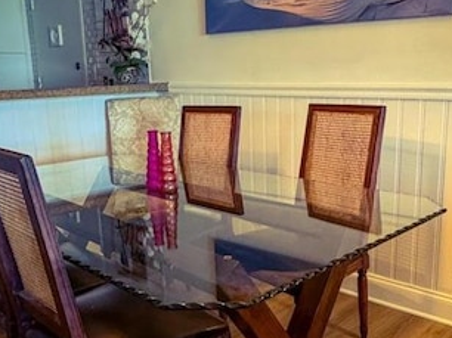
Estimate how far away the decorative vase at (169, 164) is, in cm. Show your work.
Opposite edges: (167, 131), (170, 196)
True span ≈ 26.3 cm
Apparent span = √((170 − 167)² + (196 − 131)²) = 65 px
Focal length ≈ 500 px
Distance = focal length × true span ÷ apparent span = 500 × 26.3 ÷ 65 = 202.3 cm
